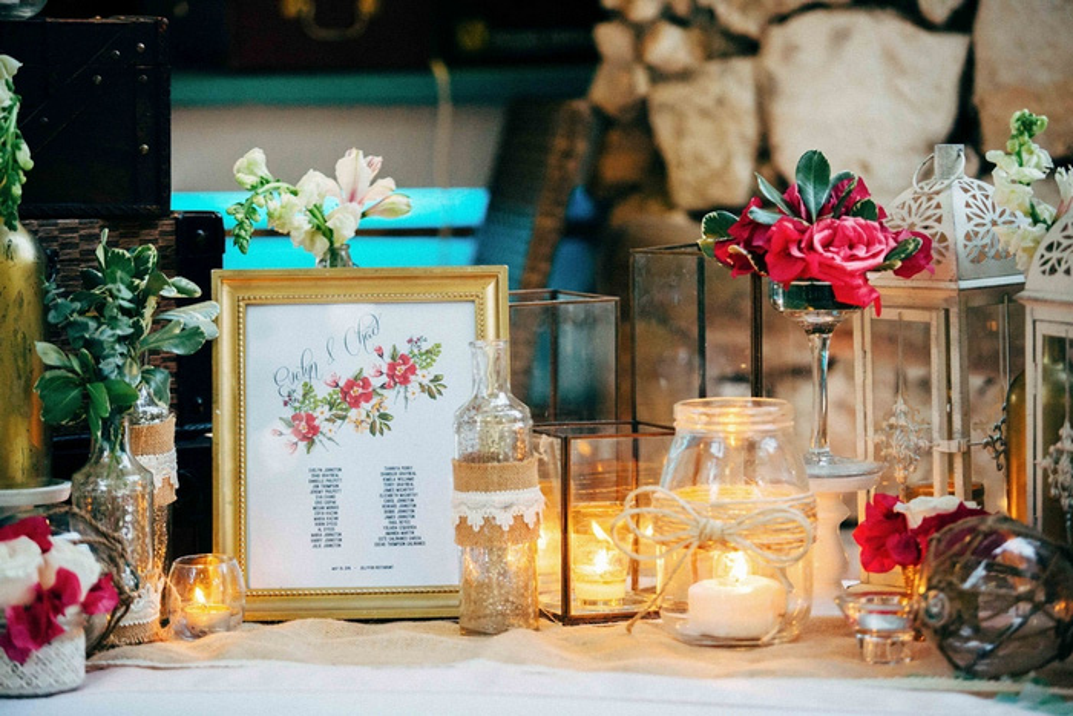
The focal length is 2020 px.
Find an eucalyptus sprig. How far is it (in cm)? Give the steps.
Location: (117, 338)
Endpoints: (54, 423), (163, 273)
Size in the image = sqrt((163 - 54)^2 + (423 - 273)^2) = 185 px
Real size: about 14.4 cm
Depth = focal length * real size / size in the image = 2020 * 14.4 / 185 = 157.2 cm
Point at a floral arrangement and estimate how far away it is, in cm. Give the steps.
Location: (816, 233)
Endpoints: (702, 221), (929, 249)
Size in the image = sqrt((929 - 702)^2 + (249 - 221)^2) = 229 px
Real size: about 18.1 cm
Depth = focal length * real size / size in the image = 2020 * 18.1 / 229 = 159.7 cm
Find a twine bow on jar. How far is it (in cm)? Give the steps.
Location: (705, 531)
Endpoints: (612, 537), (813, 529)
Size in the image = sqrt((813 - 612)^2 + (537 - 529)^2) = 201 px
Real size: about 15.4 cm
Depth = focal length * real size / size in the image = 2020 * 15.4 / 201 = 154.8 cm
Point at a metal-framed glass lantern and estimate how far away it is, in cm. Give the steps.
Location: (941, 344)
Endpoints: (932, 491), (957, 144)
Size in the image = sqrt((957 - 932)^2 + (491 - 144)^2) = 348 px
Real size: about 29.0 cm
Depth = focal length * real size / size in the image = 2020 * 29.0 / 348 = 168.3 cm
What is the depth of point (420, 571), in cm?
164.2
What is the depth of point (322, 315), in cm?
166.3
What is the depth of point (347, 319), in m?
1.66
